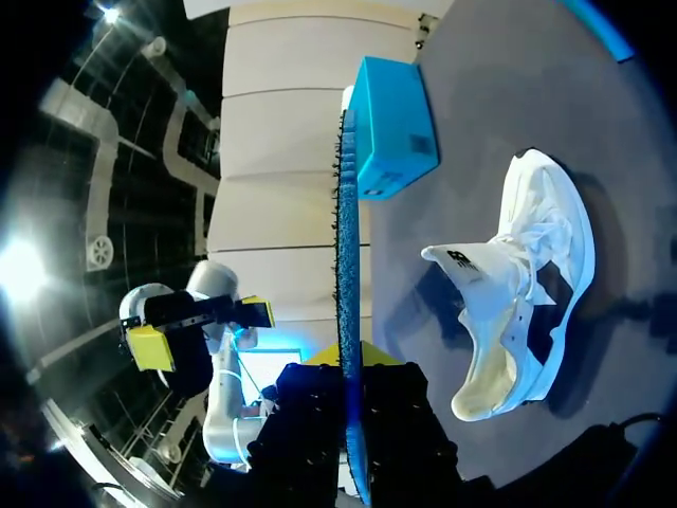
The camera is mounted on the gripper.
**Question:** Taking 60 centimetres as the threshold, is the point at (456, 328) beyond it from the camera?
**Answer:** Nope

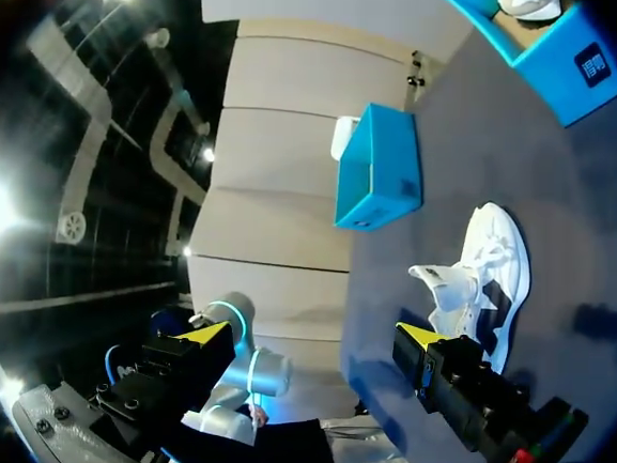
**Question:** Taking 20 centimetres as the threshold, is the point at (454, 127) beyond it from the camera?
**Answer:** Yep

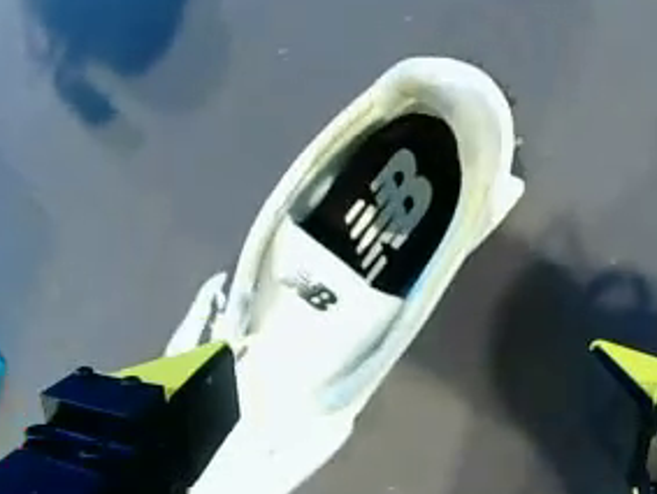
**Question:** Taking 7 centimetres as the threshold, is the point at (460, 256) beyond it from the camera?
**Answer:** Yep

